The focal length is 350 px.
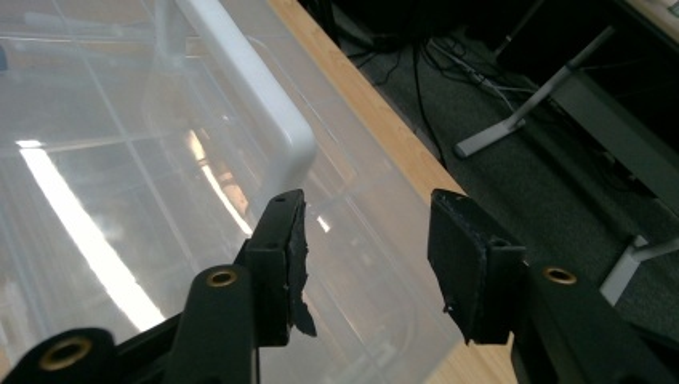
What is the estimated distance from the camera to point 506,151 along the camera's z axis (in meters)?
1.574

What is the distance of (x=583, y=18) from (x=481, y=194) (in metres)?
0.961

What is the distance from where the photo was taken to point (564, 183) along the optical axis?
5.180 ft

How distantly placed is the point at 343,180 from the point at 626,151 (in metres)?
1.446

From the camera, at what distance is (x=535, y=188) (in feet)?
4.955

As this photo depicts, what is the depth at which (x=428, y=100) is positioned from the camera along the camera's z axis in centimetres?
159.5

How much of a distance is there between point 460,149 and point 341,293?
4.104 ft

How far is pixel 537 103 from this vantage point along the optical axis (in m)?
1.464

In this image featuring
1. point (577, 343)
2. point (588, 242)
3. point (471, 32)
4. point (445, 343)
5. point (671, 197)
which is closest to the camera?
point (577, 343)

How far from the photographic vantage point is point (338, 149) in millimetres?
436

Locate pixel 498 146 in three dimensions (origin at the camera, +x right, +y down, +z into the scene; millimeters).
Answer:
(725, -207, 1573)

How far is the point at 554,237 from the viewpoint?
1400 millimetres

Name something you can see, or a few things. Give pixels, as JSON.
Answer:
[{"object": "white carry handle", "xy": [249, 88]}, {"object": "lid", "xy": [98, 160]}]

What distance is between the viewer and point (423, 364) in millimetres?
338

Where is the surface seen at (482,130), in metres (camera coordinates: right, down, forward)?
(0.663, -0.284, 1.598)

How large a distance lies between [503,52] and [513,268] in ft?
6.989

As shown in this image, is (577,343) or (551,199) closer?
(577,343)

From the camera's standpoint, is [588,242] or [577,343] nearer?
[577,343]
